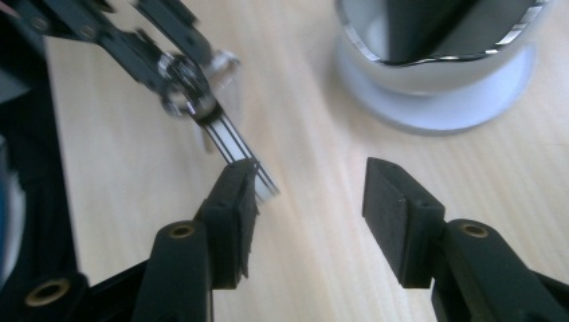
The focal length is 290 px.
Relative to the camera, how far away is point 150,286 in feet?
0.171

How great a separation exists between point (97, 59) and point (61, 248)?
0.189 metres

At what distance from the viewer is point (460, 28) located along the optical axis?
0.175 meters

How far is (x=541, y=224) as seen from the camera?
234 mm

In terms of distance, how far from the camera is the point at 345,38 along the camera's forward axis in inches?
8.23

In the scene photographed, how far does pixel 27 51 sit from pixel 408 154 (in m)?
0.557

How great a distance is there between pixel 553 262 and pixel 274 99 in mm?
262

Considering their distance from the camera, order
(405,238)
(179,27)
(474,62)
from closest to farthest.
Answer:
(405,238), (179,27), (474,62)

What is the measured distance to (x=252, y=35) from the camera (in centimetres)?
28.8

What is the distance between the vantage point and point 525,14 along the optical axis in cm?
16.8

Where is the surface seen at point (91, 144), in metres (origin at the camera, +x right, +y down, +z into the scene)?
(-0.179, -0.015, 0.271)

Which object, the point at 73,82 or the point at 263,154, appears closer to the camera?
the point at 263,154

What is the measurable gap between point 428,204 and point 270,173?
19.0cm

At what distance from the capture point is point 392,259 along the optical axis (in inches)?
3.18

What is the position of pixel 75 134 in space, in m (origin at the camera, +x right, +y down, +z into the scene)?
(-0.197, -0.024, 0.274)

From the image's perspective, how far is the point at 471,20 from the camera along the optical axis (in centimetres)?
17.3

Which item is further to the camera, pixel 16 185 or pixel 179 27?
pixel 16 185
